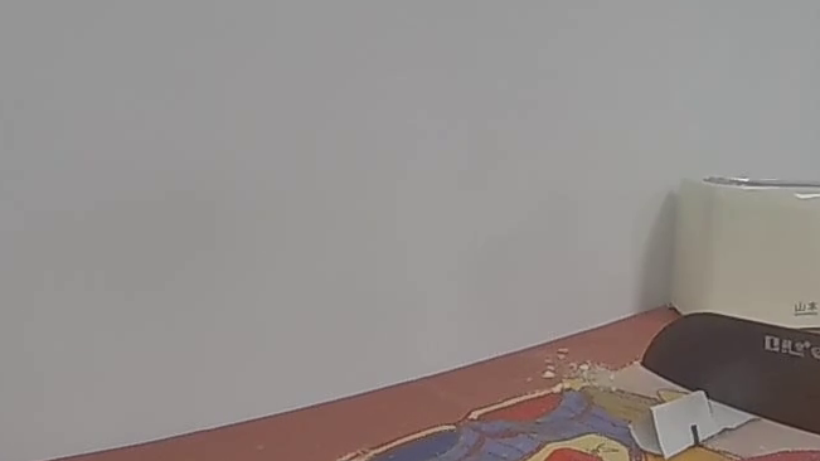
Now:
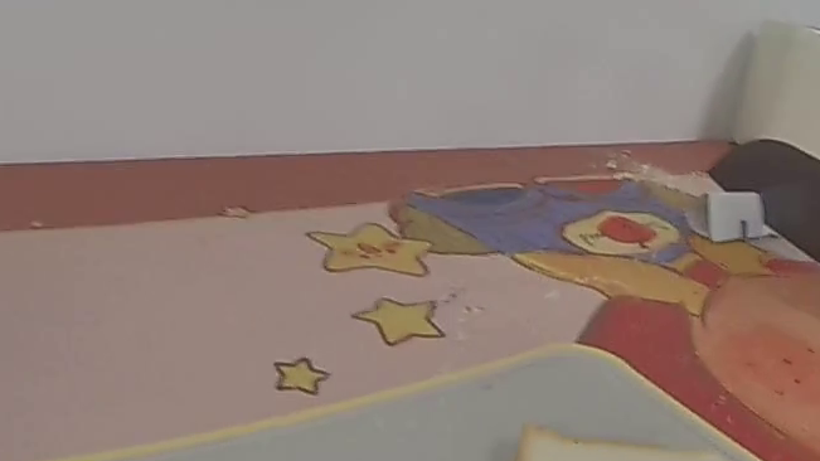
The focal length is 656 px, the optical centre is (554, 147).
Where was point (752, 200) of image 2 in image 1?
[698, 399]
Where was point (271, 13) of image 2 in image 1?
[155, 288]
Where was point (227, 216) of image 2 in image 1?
out of view
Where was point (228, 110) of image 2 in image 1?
[125, 397]
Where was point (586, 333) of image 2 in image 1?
out of view
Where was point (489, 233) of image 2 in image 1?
out of view
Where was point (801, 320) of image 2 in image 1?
out of view
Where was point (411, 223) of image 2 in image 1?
out of view
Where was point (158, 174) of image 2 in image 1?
out of view
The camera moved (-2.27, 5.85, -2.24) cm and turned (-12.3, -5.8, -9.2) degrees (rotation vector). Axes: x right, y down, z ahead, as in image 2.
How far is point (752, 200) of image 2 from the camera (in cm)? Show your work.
Match in image 1: (698, 399)
Lens distortion: too large to triangulate
Depth ≈ 47.1 cm
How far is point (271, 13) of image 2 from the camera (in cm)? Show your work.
Match in image 1: (155, 288)
Lens distortion: too large to triangulate
Depth ≈ 41.3 cm
